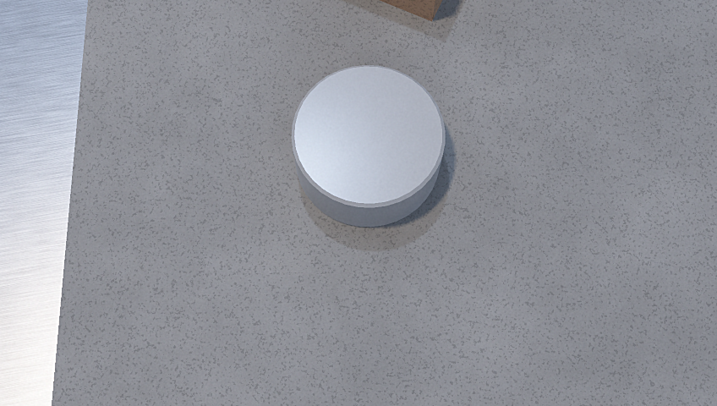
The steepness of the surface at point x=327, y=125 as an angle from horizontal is 0°.
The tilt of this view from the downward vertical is 18°.
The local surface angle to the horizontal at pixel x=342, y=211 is 90°.
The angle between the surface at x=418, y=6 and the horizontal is 90°.
